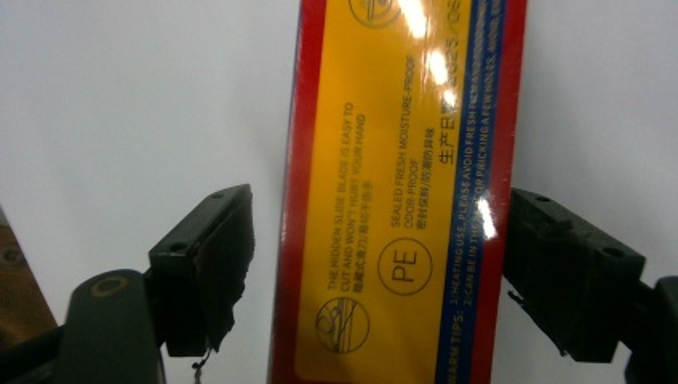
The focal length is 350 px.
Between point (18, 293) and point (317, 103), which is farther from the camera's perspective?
point (18, 293)

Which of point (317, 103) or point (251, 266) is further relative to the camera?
point (251, 266)

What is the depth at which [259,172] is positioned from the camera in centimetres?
13.7

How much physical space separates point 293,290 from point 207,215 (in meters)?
0.03

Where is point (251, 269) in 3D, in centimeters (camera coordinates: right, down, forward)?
(-3.4, 3.1, 13.9)

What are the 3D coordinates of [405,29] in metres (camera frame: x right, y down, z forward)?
(0.016, -0.039, 0.083)

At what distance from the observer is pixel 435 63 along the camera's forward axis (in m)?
0.08

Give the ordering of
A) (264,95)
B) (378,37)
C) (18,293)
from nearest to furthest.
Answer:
(378,37), (264,95), (18,293)

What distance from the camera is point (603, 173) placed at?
12.9cm

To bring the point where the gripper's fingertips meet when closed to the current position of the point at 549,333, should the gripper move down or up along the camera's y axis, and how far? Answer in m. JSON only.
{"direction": "down", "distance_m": 0.022}

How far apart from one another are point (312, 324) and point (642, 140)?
13.6 centimetres

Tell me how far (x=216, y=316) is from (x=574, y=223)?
0.263ft

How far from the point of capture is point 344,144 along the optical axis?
0.08 metres

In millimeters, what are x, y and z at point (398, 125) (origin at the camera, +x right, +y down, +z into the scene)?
(15, -16, 84)

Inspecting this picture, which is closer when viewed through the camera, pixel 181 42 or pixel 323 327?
pixel 323 327

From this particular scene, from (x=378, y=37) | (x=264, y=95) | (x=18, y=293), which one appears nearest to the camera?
(x=378, y=37)

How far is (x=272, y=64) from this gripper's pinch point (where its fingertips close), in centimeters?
7.2

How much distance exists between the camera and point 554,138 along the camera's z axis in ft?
0.42

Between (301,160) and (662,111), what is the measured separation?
136mm

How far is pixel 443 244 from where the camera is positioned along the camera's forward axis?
3.31 inches

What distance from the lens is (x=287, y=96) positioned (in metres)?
0.14

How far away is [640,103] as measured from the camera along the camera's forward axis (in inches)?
4.99

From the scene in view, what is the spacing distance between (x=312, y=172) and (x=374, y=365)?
50mm

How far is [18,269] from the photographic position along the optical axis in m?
0.19

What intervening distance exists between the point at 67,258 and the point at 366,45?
0.15 metres

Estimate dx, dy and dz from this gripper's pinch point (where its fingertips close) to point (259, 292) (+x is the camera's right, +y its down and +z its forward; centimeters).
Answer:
(-4.0, 3.2, 2.7)

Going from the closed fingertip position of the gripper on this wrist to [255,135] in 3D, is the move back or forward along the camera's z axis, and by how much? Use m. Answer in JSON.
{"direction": "forward", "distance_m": 0.024}
